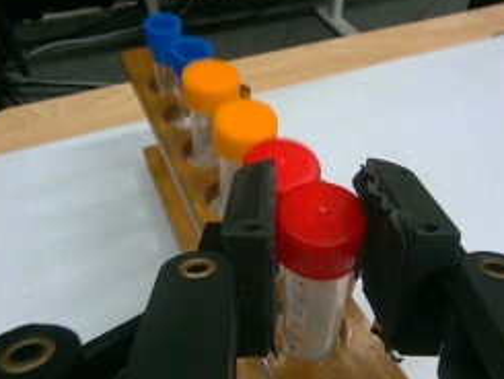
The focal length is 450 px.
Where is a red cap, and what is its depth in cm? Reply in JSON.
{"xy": [321, 215], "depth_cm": 9.2}
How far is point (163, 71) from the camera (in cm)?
21.0
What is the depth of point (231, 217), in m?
0.081
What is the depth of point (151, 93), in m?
0.229
